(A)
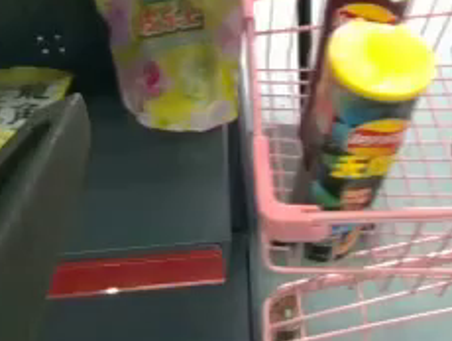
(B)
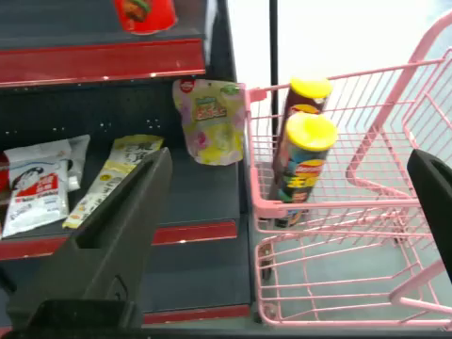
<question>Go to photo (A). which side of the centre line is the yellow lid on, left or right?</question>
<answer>right</answer>
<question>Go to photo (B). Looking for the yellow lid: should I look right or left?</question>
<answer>right</answer>
